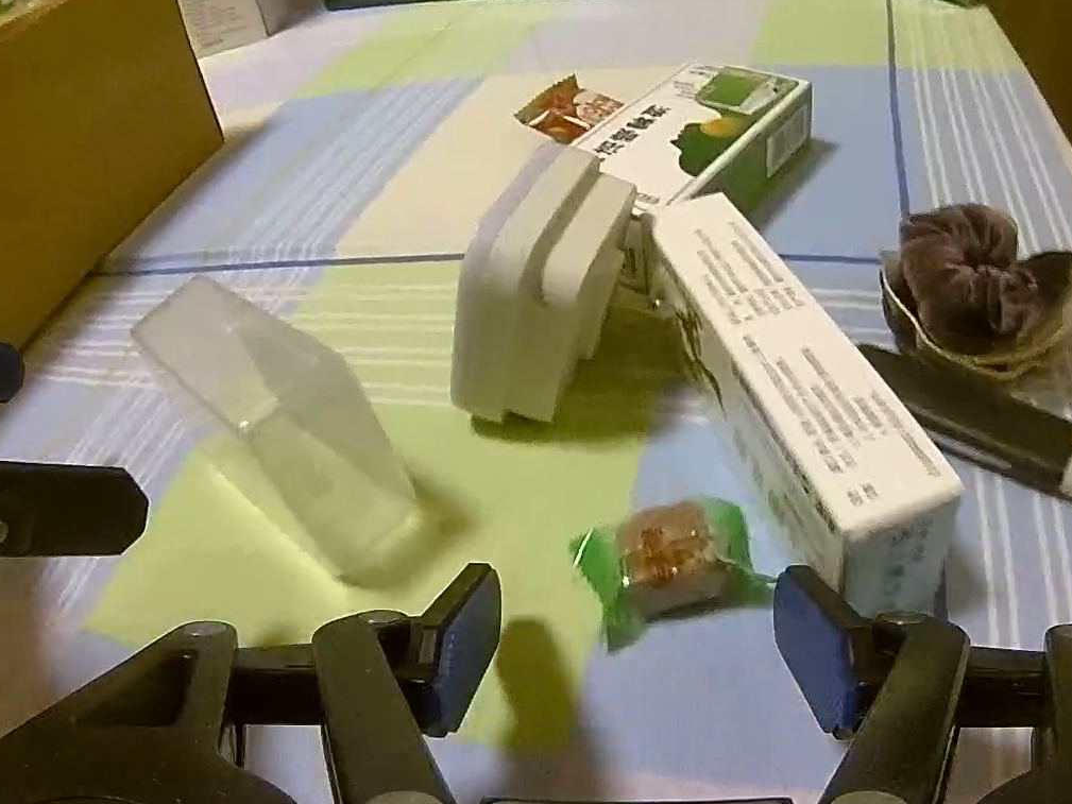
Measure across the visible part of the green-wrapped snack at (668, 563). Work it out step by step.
True size ≈ 3.7 cm
Opposite edges: (595, 592), (747, 533)
Size in the image = √((747 − 595)² + (592 − 533)²) = 163 px
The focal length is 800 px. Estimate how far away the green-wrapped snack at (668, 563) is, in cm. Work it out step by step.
Depth = focal length × true size / size in the image = 800 × 3.7 / 163 = 18.2 cm
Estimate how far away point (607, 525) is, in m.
0.195
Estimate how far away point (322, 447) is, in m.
0.168
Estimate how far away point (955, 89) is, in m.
0.349
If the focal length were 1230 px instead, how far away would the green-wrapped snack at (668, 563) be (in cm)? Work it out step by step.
Depth = focal length × true size / size in the image = 1230 × 3.7 / 163 = 27.9 cm
